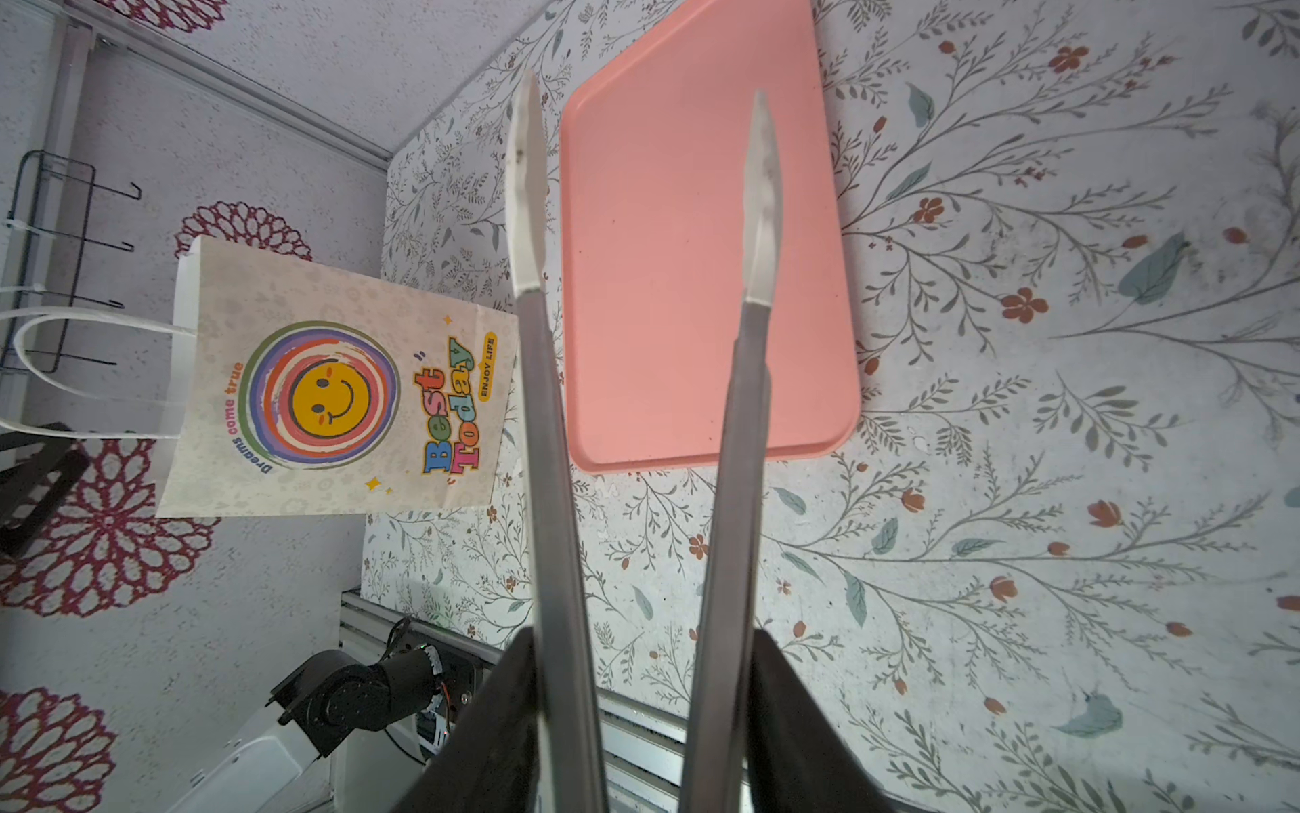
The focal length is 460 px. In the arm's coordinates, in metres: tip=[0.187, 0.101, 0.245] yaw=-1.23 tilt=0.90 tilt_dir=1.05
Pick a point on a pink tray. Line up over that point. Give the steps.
Pink tray: at (657, 116)
Where the gripper would land: (641, 655)
Gap right in the image ≈ -0.163 m, after correcting for the viewing angle (in raw pixels, the point is right of the landing spot)
Gap up in the image ≈ 0.343 m
Image right, in the arm's axes = (cos(yaw), sin(yaw)) = (cos(-1.23), sin(-1.23)) = (0.334, -0.942)
Image up, in the arm's axes = (-sin(yaw), cos(yaw)) = (0.942, 0.334)
Move = gap right · image right + gap up · image up = -0.163 · (0.334, -0.942) + 0.343 · (0.942, 0.334) = (0.269, 0.268) m
New position = tip + move = (0.187, 0.101) + (0.269, 0.268) = (0.456, 0.369) m
Distance to move = √(0.269² + 0.268²) = 0.380 m
Lined up to begin with (within 0.02 m)? 0.380 ≥ 0.02, so no
